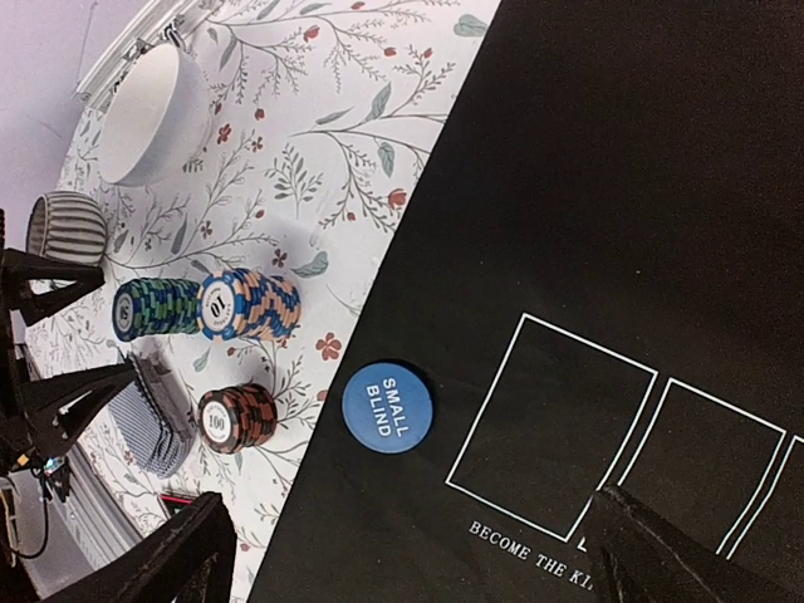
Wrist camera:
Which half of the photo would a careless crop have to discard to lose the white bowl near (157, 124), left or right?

left

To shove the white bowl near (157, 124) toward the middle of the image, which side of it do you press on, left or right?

left

